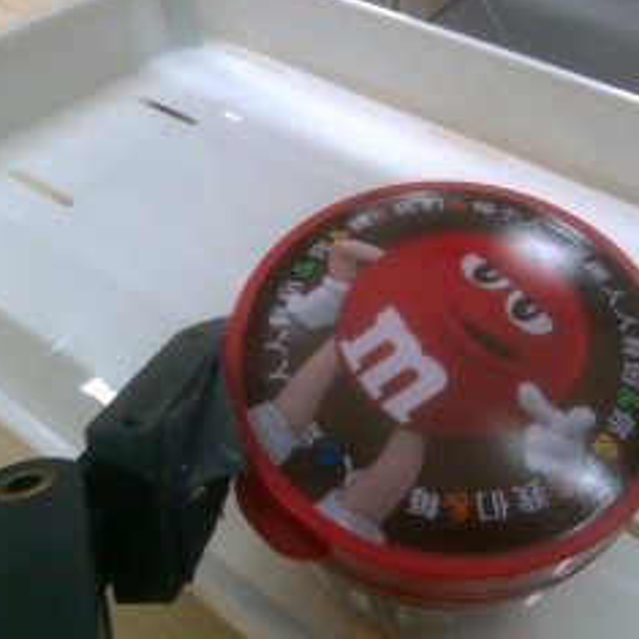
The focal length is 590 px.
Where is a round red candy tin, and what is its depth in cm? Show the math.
Location: (455, 354)
Edges: (455, 183), (455, 605)
Apparent size = 605 - 183 = 422 px
True size: about 6.4 cm
Depth = focal length * true size / apparent size = 590 * 6.4 / 422 = 8.9 cm
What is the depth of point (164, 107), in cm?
25.2
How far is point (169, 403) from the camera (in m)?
0.069
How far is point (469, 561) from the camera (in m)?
0.067
